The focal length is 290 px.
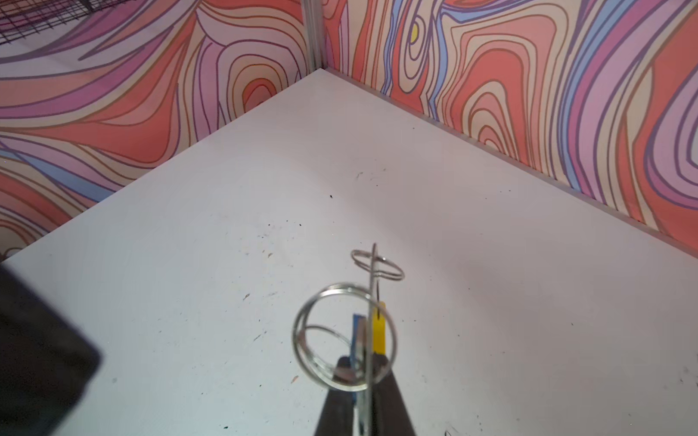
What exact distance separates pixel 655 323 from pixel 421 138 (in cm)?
43.0

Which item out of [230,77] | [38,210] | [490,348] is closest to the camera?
[490,348]

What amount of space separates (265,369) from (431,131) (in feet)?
1.61

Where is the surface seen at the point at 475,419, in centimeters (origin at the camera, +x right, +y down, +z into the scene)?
(14.0, 20.7, 32.1)

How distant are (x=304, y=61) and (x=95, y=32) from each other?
42.4 cm

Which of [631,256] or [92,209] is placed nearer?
[631,256]

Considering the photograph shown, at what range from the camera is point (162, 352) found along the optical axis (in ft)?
1.22

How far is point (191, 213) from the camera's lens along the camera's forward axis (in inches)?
19.38

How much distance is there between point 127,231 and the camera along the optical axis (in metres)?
0.48

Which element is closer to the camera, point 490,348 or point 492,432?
point 492,432

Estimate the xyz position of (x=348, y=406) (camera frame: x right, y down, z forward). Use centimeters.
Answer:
(0.0, 4.3, 7.3)

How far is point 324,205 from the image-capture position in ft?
1.61

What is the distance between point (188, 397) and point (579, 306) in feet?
1.65

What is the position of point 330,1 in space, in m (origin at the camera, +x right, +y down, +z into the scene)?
(-0.041, -0.469, 0.650)

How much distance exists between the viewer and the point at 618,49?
0.38 metres

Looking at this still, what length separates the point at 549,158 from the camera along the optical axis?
0.52 metres

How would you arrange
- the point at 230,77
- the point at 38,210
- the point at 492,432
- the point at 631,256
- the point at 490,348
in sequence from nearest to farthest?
the point at 492,432 → the point at 490,348 → the point at 631,256 → the point at 38,210 → the point at 230,77

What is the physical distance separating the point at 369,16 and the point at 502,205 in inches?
18.13

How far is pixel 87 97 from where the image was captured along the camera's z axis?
1.555ft

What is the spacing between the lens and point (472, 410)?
0.33 metres

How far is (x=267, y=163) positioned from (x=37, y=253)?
1.207ft

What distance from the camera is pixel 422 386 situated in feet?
1.12
